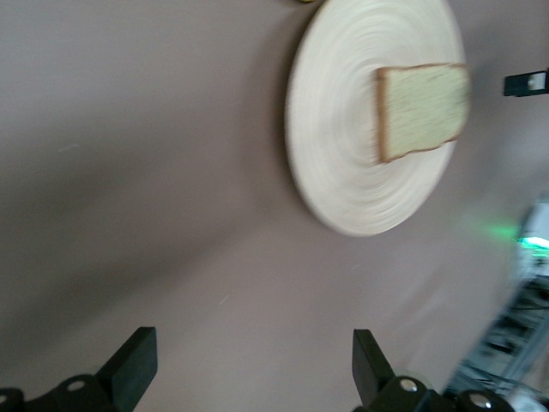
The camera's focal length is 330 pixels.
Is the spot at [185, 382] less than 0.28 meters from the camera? No
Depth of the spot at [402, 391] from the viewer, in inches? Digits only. 3.9
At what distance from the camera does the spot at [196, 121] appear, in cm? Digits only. 30.0
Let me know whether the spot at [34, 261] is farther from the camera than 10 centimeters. Yes
